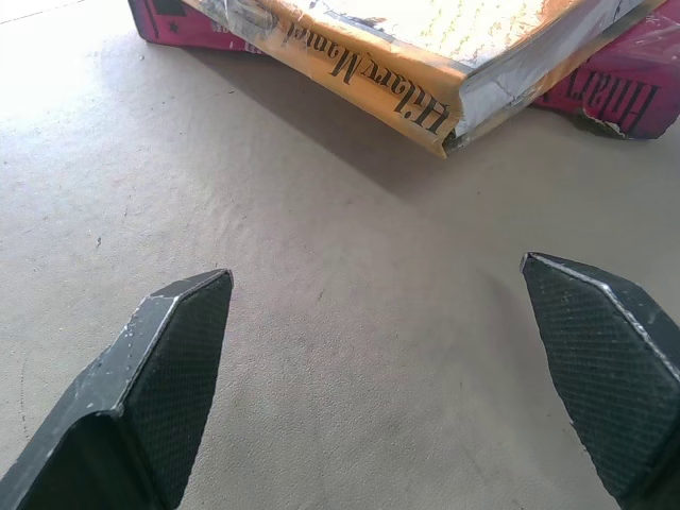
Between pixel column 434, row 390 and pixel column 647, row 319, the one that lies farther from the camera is pixel column 434, row 390.
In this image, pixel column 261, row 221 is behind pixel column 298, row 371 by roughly 0.031 m.
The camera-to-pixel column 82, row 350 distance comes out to 0.114 m.
